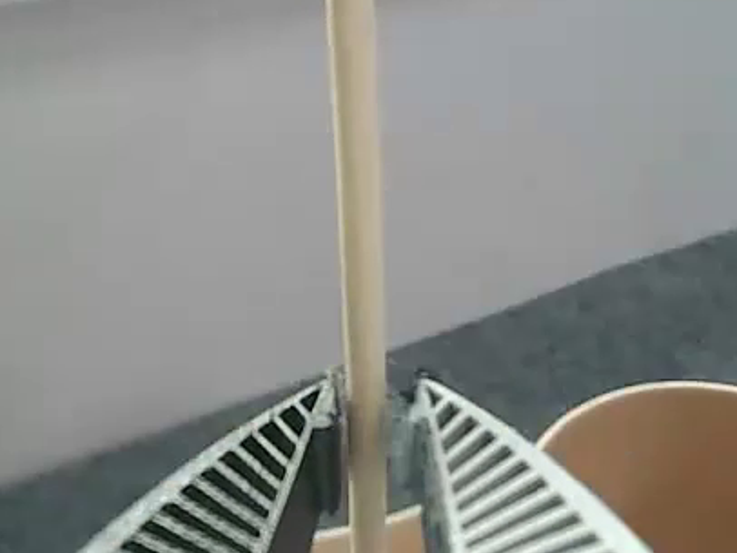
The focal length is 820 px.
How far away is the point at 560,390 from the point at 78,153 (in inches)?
10.89

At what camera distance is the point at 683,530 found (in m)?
0.206

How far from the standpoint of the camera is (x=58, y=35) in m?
0.318

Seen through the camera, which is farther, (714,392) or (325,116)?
(325,116)

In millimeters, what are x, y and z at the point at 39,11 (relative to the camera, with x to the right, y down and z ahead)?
(-124, -100, 310)

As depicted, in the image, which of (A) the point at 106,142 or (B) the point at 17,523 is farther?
(B) the point at 17,523

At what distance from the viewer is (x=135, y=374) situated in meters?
0.426

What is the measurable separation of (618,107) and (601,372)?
15.2 centimetres

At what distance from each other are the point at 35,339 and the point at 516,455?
33.4 cm

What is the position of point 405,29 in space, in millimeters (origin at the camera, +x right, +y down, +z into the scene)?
(17, -115, 384)

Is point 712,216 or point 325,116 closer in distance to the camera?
point 325,116

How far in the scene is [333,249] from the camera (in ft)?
1.440

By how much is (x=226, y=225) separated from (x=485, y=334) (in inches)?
7.22

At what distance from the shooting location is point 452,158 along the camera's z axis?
0.441m

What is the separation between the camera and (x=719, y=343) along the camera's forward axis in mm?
478

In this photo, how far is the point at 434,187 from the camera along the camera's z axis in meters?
0.446

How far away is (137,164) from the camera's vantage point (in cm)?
36.4
